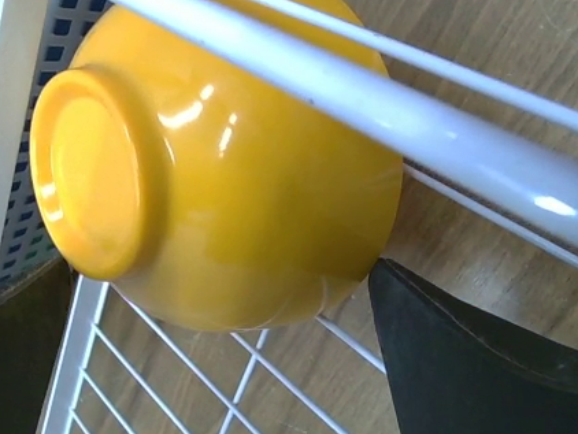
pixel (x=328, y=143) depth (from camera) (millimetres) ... 124
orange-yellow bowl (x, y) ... (x=239, y=158)
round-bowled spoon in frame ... false
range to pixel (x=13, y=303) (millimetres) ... 108
